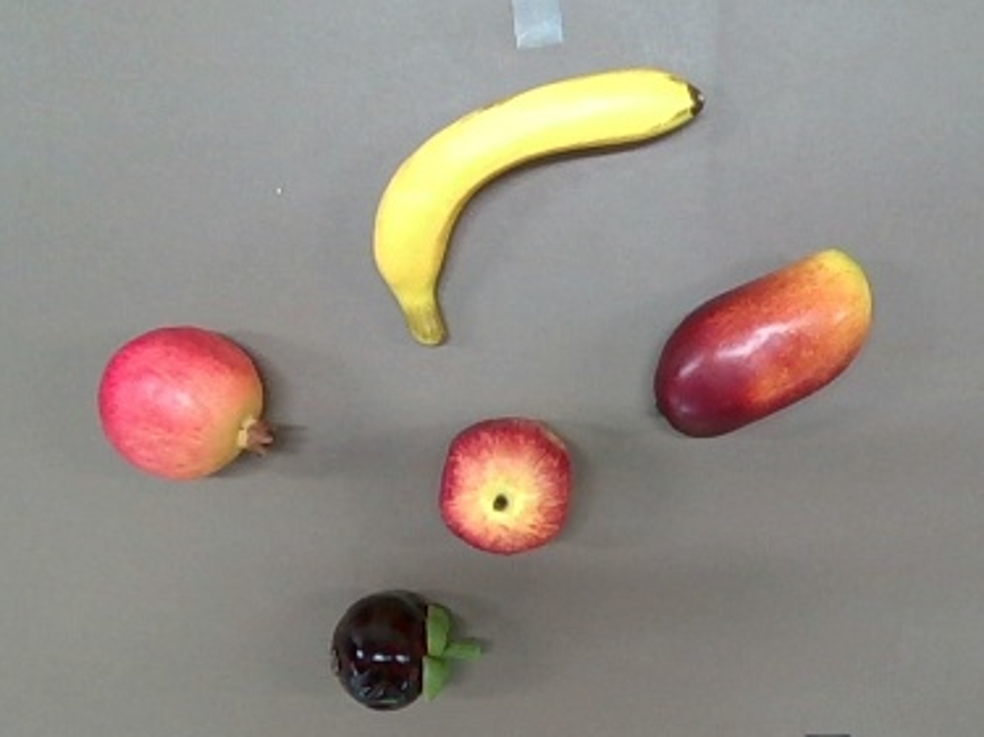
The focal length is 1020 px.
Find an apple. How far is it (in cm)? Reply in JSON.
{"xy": [505, 491], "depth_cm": 49.7}
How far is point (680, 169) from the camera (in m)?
0.532
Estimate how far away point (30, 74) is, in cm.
53.2
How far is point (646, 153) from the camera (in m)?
0.531
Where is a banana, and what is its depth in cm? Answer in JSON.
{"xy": [615, 106], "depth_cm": 49.7}
